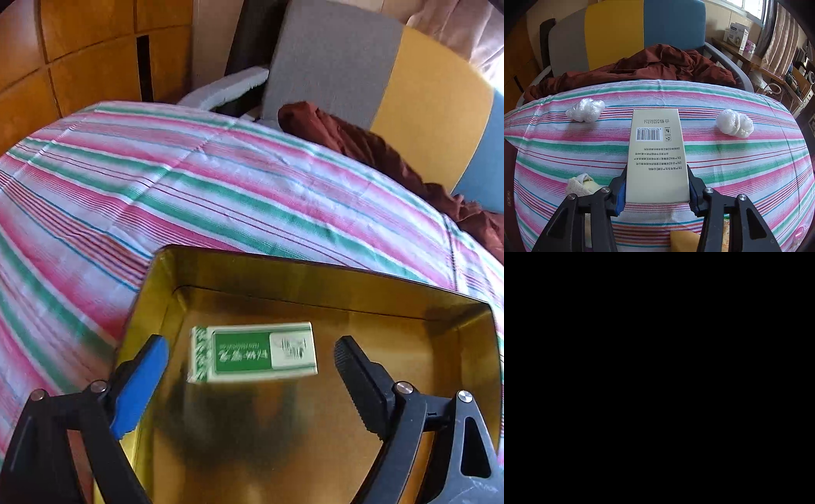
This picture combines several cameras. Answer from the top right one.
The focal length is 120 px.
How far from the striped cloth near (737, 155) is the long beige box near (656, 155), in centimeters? 13.9
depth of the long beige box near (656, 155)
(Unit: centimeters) 10.0
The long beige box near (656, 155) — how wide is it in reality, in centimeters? 4.9
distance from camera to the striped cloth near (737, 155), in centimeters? 15.5
